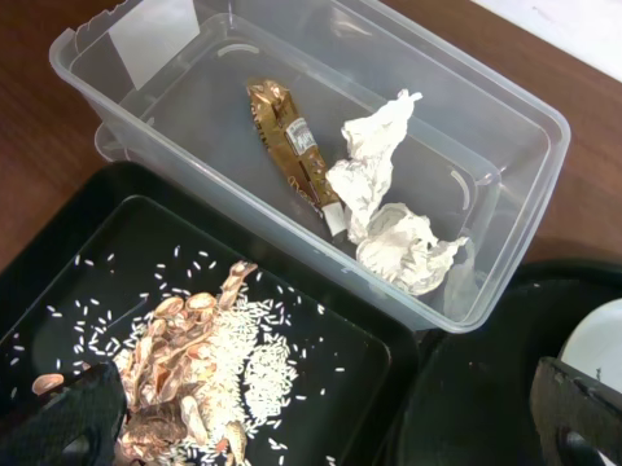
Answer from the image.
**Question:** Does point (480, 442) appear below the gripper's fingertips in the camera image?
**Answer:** Yes

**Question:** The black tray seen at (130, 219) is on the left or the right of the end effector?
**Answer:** Left

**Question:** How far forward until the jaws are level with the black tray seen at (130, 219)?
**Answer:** 23.3 centimetres

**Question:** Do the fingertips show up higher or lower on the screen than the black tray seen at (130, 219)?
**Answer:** Lower

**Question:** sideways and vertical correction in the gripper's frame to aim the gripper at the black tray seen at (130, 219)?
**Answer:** Left 15.9 centimetres, down 6.4 centimetres

